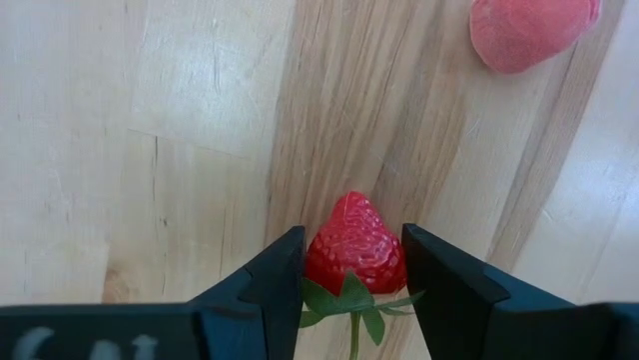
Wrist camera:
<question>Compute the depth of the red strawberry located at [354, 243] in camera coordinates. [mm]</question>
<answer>Approx. 96 mm</answer>
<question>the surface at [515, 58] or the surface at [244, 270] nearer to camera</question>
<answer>The surface at [244, 270]</answer>
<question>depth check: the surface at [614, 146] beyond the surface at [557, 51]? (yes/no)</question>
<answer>Yes</answer>
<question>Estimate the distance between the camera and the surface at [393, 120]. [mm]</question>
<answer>Approx. 108 mm</answer>
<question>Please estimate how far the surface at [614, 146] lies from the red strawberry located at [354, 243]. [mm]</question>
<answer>Approx. 99 mm</answer>
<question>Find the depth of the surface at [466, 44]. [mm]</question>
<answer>Approx. 104 mm</answer>
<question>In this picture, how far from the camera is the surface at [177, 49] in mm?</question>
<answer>Approx. 102 mm</answer>
